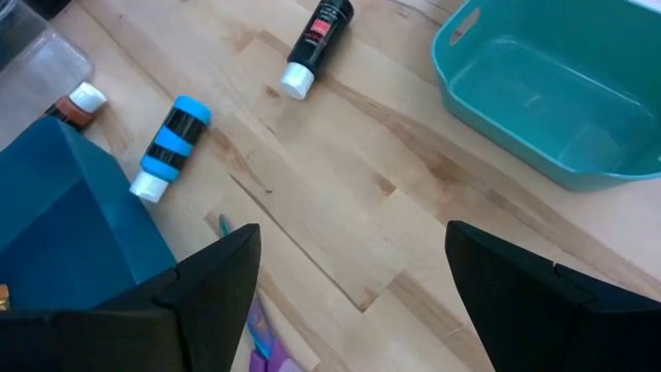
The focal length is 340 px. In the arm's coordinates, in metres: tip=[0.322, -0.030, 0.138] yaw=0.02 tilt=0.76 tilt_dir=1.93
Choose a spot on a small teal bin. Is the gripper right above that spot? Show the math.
Small teal bin: pixel (559, 93)
Where the gripper would land: (406, 276)
Error right in the picture ~ 0.124 m
Error up in the picture ~ 0.131 m
Picture right, in the arm's axes = (cos(yaw), sin(yaw)) = (cos(0.02), sin(0.02)) = (1.000, 0.020)
Picture up, in the arm's axes = (-sin(yaw), cos(yaw)) = (-0.020, 1.000)
Move = error right * picture right + error up * picture up = 0.124 * (1.000, 0.020) + 0.131 * (-0.020, 1.000) = (0.121, 0.133) m
Target = tip + move = (0.322, -0.030) + (0.121, 0.133) = (0.443, 0.103) m
Length of the move = sqrt(0.121**2 + 0.133**2) = 0.180 m
Lined up (within 0.02 m)? 0.180 >= 0.02, so no
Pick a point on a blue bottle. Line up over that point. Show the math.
Blue bottle: pixel (169, 148)
Where the gripper would land: (406, 276)
Error right in the picture ~ -0.195 m
Error up in the picture ~ 0.111 m
Picture right, in the arm's axes = (cos(yaw), sin(yaw)) = (cos(0.02), sin(0.02)) = (1.000, 0.020)
Picture up, in the arm's axes = (-sin(yaw), cos(yaw)) = (-0.020, 1.000)
Move = error right * picture right + error up * picture up = -0.195 * (1.000, 0.020) + 0.111 * (-0.020, 1.000) = (-0.197, 0.107) m
Target = tip + move = (0.322, -0.030) + (-0.197, 0.107) = (0.125, 0.077) m
Length of the move = sqrt((-0.197)**2 + 0.107**2) = 0.224 m
Already lined up (within 0.02 m)? 0.224 >= 0.02, so no
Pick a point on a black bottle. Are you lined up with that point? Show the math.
Black bottle: pixel (317, 33)
Where the gripper would land: (406, 276)
Error right in the picture ~ -0.058 m
Error up in the picture ~ 0.204 m
Picture right, in the arm's axes = (cos(yaw), sin(yaw)) = (cos(0.02), sin(0.02)) = (1.000, 0.020)
Picture up, in the arm's axes = (-sin(yaw), cos(yaw)) = (-0.020, 1.000)
Move = error right * picture right + error up * picture up = -0.058 * (1.000, 0.020) + 0.204 * (-0.020, 1.000) = (-0.062, 0.203) m
Target = tip + move = (0.322, -0.030) + (-0.062, 0.203) = (0.260, 0.173) m
Length of the move = sqrt((-0.062)**2 + 0.203**2) = 0.212 m
Lined up (within 0.02 m)? 0.212 >= 0.02, so no
